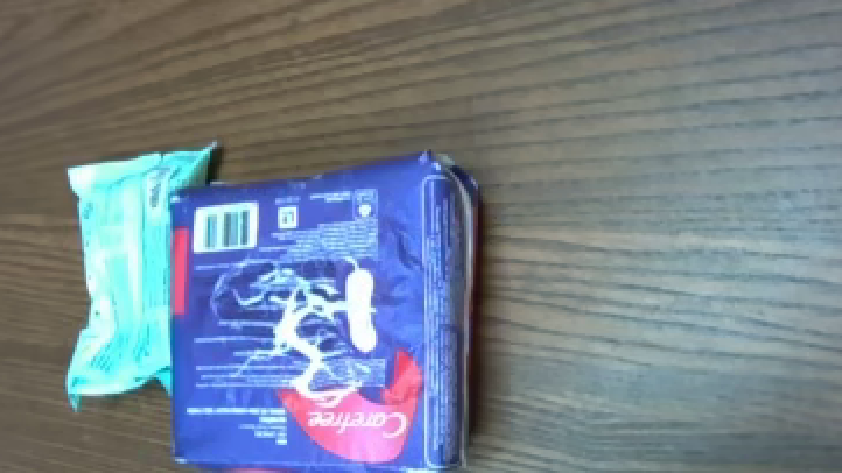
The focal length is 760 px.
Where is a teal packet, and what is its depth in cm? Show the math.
Location: (122, 353)
Endpoints: (139, 386), (142, 158)
Size in pixels = √((142 − 139)² + (386 − 158)²) = 228 px
True size ≈ 11.6 cm
Distance = focal length × true size ÷ size in pixels = 760 × 11.6 ÷ 228 = 38.7 cm
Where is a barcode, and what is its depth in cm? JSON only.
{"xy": [227, 224], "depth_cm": 31.1}
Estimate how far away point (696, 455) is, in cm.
29.1
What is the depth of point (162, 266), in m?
0.365
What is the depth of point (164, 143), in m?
0.402
